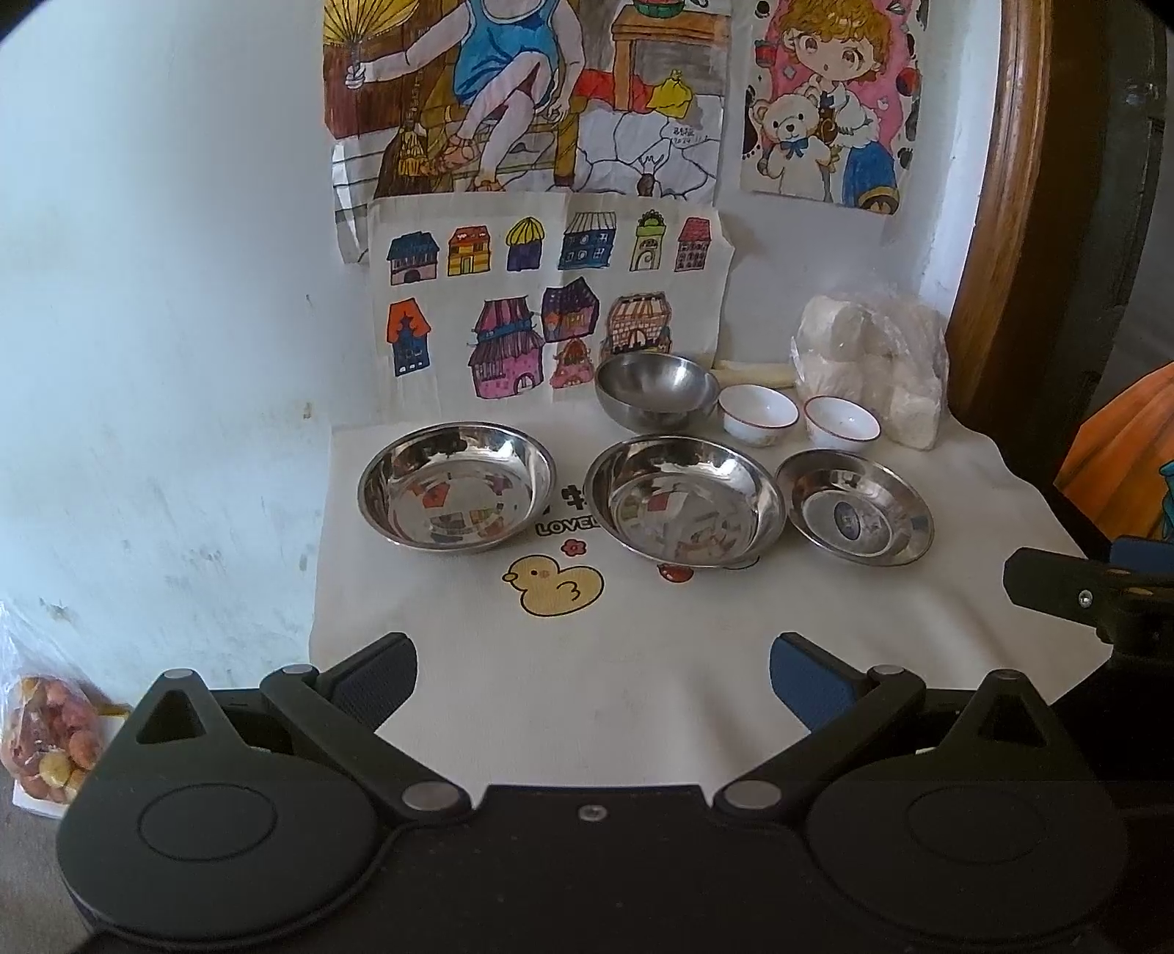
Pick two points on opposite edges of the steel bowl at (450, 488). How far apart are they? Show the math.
Physical span ≈ 16.4 cm
Edge pixels: (359, 487), (554, 487)
Apparent span = 554 - 359 = 195 px
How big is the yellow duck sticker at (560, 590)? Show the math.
Physical span ≈ 7.1 cm
Edge pixels: (503, 576), (595, 600)
Apparent span = sqrt((595 - 503)^2 + (600 - 576)^2) = 95 px
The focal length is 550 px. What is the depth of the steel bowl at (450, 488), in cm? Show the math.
Depth = focal length * physical span / apparent span = 550 * 16.4 / 195 = 46.3 cm
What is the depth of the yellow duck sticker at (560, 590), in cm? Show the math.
Depth = focal length * physical span / apparent span = 550 * 7.1 / 95 = 41.1 cm
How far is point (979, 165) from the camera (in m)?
0.467
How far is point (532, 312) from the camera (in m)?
0.525
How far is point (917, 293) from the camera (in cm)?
64.2
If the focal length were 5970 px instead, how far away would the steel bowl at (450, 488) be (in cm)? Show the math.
Depth = focal length * physical span / apparent span = 5970 * 16.4 / 195 = 502.1 cm
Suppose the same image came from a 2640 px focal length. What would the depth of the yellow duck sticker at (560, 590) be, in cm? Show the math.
Depth = focal length * physical span / apparent span = 2640 * 7.1 / 95 = 197.3 cm
